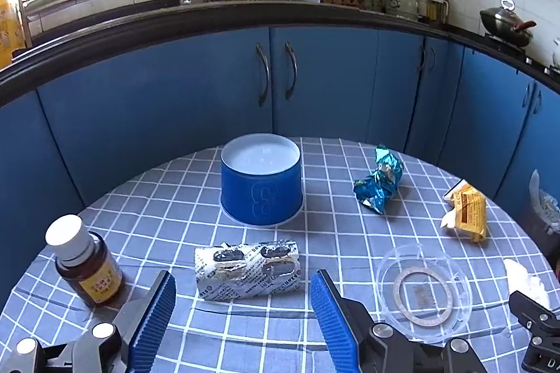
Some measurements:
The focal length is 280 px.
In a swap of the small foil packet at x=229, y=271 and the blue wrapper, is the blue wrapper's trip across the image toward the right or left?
Left
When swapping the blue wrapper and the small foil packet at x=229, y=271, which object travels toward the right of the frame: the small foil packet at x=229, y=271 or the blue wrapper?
The small foil packet
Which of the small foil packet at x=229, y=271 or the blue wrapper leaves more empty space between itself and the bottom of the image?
The blue wrapper
